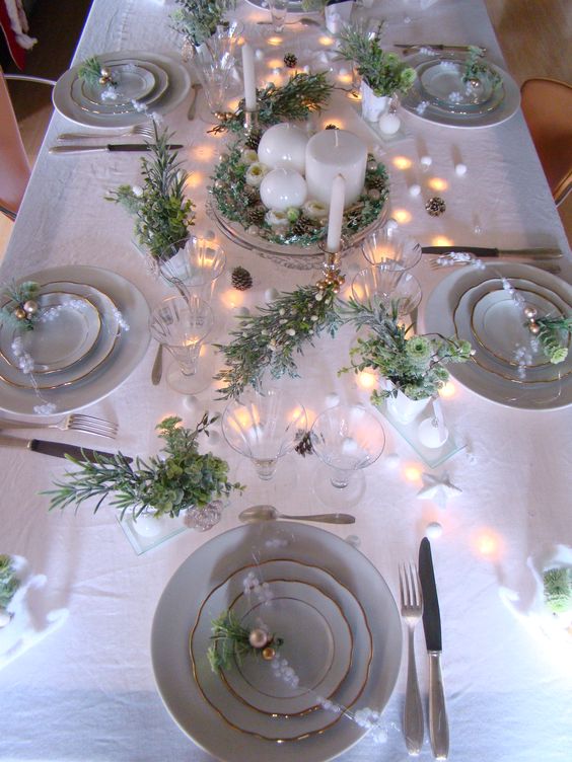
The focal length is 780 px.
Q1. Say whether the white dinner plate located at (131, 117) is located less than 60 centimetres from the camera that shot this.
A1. no

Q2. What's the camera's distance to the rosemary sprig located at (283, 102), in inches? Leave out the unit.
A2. 52.5

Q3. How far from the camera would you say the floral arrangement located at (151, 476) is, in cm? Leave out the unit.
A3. 82.6

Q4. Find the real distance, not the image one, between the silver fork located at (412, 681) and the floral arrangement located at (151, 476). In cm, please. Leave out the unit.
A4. 35.1

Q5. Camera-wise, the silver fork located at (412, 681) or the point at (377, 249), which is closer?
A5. silver fork located at (412, 681)

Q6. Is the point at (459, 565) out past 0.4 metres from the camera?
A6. yes

